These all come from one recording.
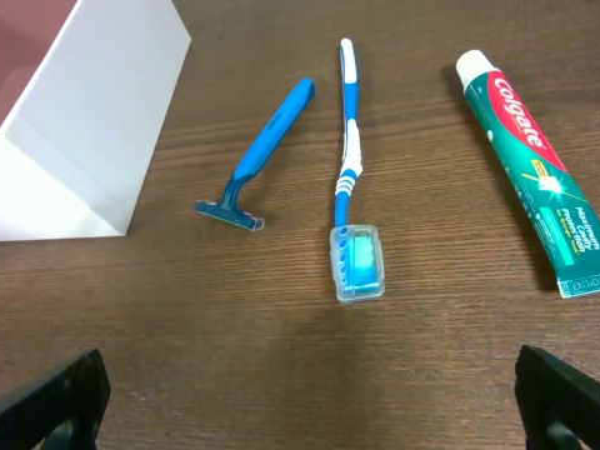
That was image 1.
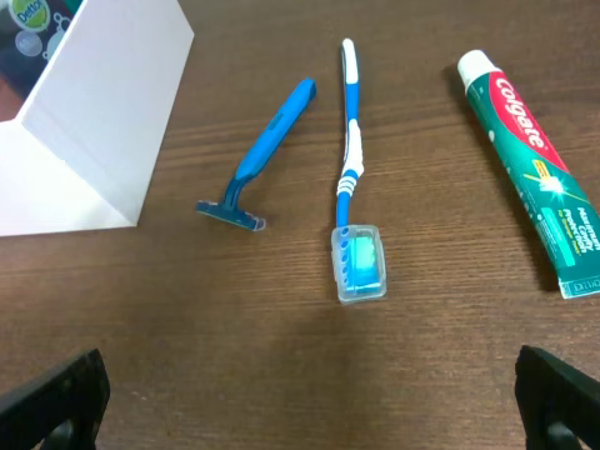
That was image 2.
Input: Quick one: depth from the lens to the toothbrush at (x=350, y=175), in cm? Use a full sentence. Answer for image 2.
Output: The toothbrush at (x=350, y=175) lies at roughly 21.9 cm from the camera.
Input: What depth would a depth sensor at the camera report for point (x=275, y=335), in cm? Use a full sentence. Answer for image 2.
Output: The camera depth at point (x=275, y=335) is 19.5 cm.
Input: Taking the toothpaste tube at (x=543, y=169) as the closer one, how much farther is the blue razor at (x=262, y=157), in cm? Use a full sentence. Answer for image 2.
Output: The front-to-back separation from the toothpaste tube at (x=543, y=169) back to the blue razor at (x=262, y=157) is 4.9 cm.
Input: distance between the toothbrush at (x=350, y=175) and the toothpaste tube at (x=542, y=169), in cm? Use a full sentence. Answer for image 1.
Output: The distance of the toothbrush at (x=350, y=175) from the toothpaste tube at (x=542, y=169) is about 9.1 cm.
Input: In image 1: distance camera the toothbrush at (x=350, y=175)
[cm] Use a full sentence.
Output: The toothbrush at (x=350, y=175) sits 21.9 cm from the camera.
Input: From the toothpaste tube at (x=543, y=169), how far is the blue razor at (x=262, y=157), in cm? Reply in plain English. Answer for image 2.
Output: Straight-line distance, the toothpaste tube at (x=543, y=169) to the blue razor at (x=262, y=157): 14.4 cm.
